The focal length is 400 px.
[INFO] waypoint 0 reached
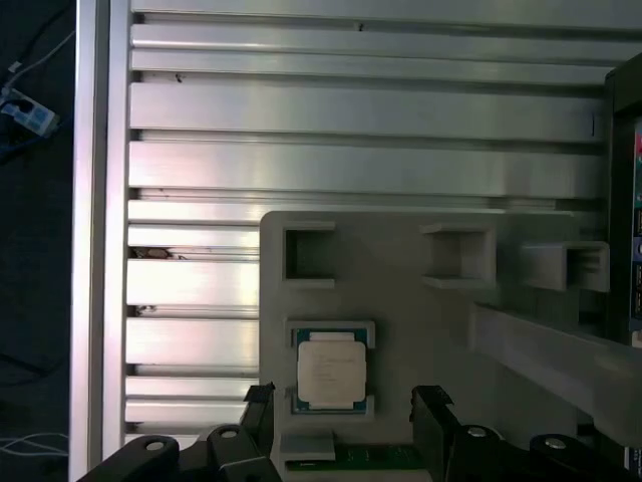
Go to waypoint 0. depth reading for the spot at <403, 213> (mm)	265
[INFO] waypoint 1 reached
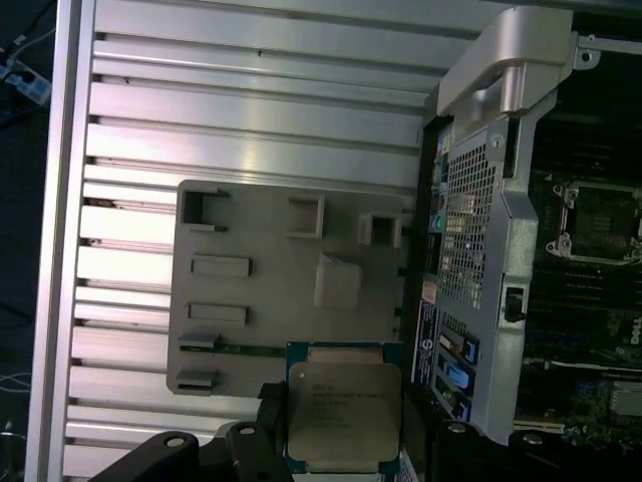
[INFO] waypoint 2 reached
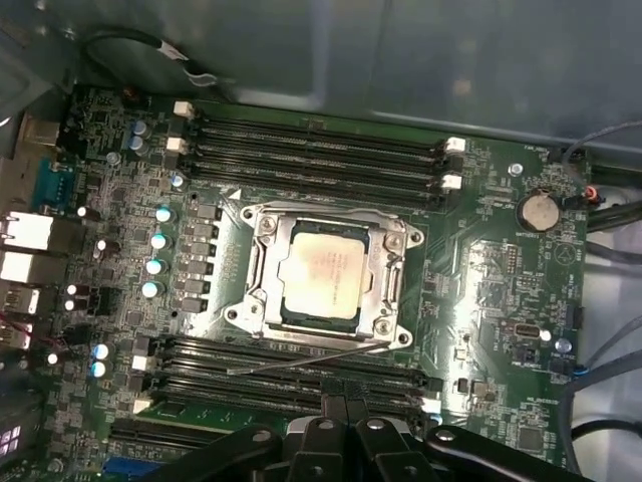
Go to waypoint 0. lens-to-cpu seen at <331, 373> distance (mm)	249
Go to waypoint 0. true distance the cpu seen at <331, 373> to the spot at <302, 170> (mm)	134
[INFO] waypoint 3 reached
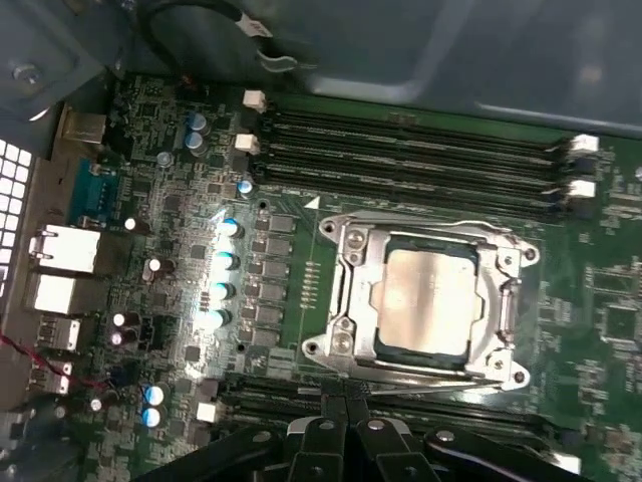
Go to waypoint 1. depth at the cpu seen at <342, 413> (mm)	144
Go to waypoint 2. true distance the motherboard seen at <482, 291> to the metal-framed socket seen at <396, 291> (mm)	50
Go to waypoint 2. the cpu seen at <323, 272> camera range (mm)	215
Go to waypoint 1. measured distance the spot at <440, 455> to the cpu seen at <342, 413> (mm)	52
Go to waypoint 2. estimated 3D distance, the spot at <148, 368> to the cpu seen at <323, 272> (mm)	102
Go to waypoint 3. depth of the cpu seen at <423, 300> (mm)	177
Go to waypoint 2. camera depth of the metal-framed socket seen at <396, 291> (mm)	217
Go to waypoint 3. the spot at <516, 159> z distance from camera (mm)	189
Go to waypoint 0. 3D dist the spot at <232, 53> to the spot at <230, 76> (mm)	16
